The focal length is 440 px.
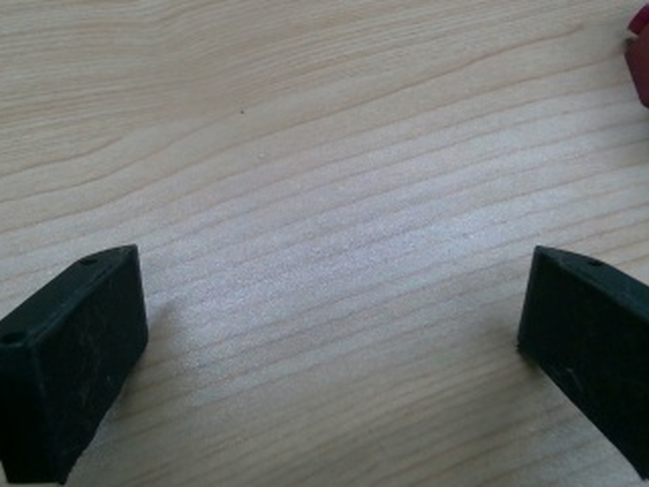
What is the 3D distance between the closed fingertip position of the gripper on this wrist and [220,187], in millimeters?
37

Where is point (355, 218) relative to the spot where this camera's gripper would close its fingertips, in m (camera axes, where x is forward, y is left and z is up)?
(0.002, -0.007, 0.014)

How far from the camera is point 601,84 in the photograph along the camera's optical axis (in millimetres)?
145

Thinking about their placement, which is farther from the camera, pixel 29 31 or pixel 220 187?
pixel 29 31

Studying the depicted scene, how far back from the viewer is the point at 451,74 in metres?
0.143

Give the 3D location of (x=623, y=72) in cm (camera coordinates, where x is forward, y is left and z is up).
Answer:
(14.8, -9.6, 5.5)

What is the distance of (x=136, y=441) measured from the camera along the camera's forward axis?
0.088 metres

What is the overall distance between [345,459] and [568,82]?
131 mm

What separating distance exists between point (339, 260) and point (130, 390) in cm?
5.6

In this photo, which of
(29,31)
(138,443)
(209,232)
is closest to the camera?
(138,443)

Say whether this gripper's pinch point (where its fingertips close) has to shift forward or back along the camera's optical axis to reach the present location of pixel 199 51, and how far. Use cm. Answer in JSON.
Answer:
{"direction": "forward", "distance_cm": 2.7}

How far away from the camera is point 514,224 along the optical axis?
0.389 feet

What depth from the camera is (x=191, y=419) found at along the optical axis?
9.1 centimetres

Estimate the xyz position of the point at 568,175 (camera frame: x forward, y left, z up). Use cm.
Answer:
(12.7, -6.7, 1.9)

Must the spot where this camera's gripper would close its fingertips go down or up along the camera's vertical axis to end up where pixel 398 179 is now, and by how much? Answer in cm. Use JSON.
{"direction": "up", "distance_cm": 2.5}

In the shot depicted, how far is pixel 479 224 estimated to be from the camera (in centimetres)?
11.8

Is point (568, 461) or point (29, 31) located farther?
point (29, 31)

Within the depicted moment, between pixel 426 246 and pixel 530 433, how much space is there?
0.046 metres

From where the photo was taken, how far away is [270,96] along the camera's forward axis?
0.134 metres

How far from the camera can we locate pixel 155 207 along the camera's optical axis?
11.3cm

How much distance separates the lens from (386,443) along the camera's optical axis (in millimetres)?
92

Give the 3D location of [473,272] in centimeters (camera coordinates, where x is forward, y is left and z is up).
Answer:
(11.1, -3.6, -0.7)

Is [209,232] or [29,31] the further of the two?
[29,31]

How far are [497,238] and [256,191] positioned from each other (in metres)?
0.064

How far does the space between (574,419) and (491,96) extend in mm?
93

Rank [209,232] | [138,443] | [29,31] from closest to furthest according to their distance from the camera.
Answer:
[138,443] < [209,232] < [29,31]
